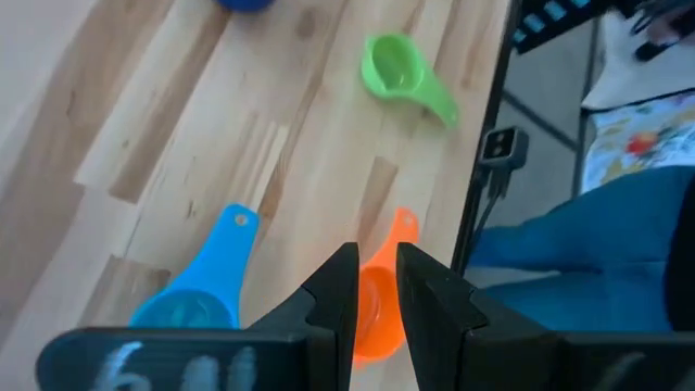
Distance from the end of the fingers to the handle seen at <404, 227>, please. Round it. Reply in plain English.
Measured from the fingertips, the handle seen at <404, 227> is 28 centimetres away.
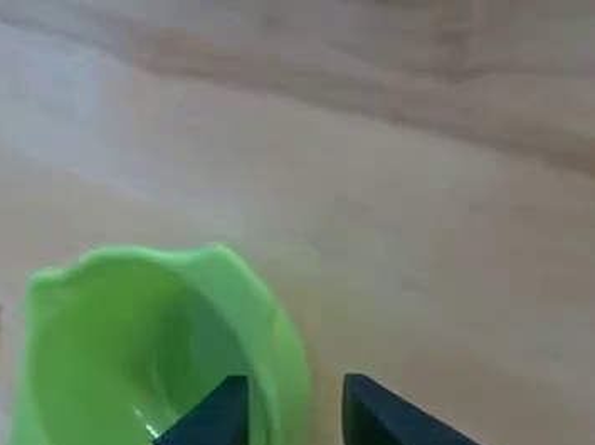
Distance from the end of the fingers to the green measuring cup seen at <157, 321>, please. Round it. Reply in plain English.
Measured from the fingertips, the green measuring cup is 5 centimetres away.
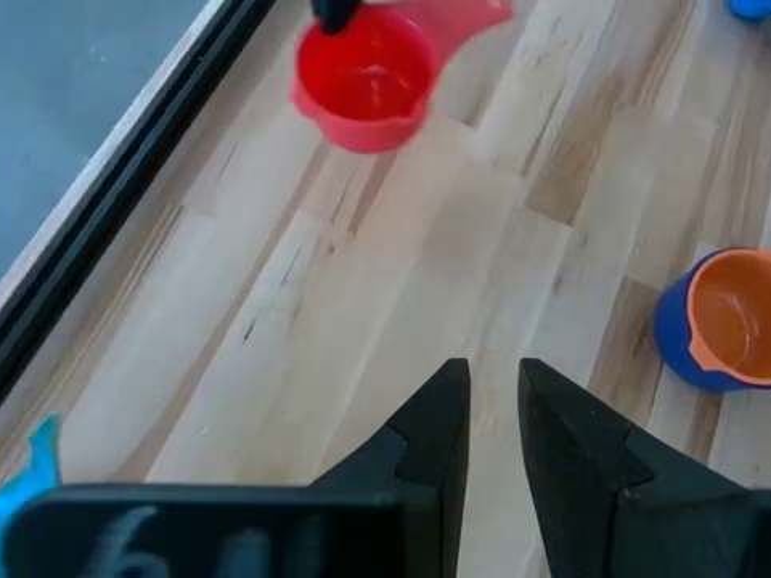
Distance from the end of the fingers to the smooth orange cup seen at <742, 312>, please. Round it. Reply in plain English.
Measured from the fingertips, the smooth orange cup seen at <742, 312> is 31 centimetres away.
